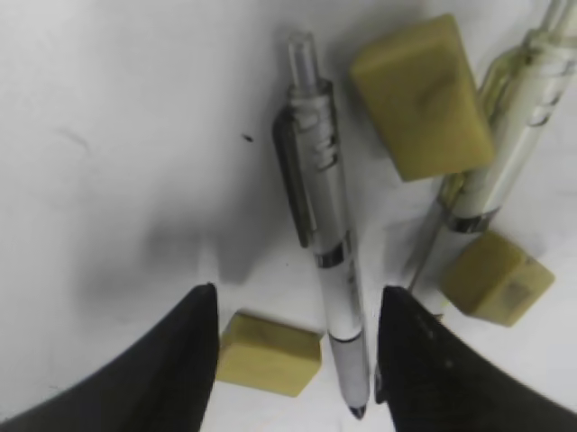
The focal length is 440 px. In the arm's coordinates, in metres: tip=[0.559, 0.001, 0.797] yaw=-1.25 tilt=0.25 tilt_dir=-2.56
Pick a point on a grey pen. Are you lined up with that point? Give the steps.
Grey pen: pixel (330, 243)
Where the gripper would land: (293, 267)
Error right in the image ≈ 0.010 m
Error up in the image ≈ 0.016 m
Image right, in the arm's axes = (cos(yaw), sin(yaw)) = (cos(-1.25), sin(-1.25)) = (0.315, -0.949)
Image up, in the arm's axes = (-sin(yaw), cos(yaw)) = (0.949, 0.315)
Move = error right * image right + error up * image up = 0.010 * (0.315, -0.949) + 0.016 * (0.949, 0.315) = (0.018, -0.004) m
Goal = tip + move = (0.559, 0.001) + (0.018, -0.004) = (0.577, -0.003) m
Distance to move = sqrt(0.018^2 + (-0.004)^2) = 0.018 m
Lined up (within 0.02 m)? 0.018 < 0.02, so yes
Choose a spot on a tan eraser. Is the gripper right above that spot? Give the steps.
Tan eraser: pixel (268, 353)
Where the gripper would land: (293, 267)
Error right in the image ≈ -0.009 m
Error up in the image ≈ -0.029 m
Image right, in the arm's axes = (cos(yaw), sin(yaw)) = (cos(-1.25), sin(-1.25)) = (0.315, -0.949)
Image up, in the arm's axes = (-sin(yaw), cos(yaw)) = (0.949, 0.315)
Move = error right * image right + error up * image up = -0.009 * (0.315, -0.949) + (-0.029) * (0.949, 0.315) = (-0.030, -0.001) m
Goal = tip + move = (0.559, 0.001) + (-0.030, -0.001) = (0.529, 0.000) m
Distance to move = sqrt((-0.030)^2 + (-0.001)^2) = 0.030 m
Lined up (within 0.02 m)? 0.030 >= 0.02, so no
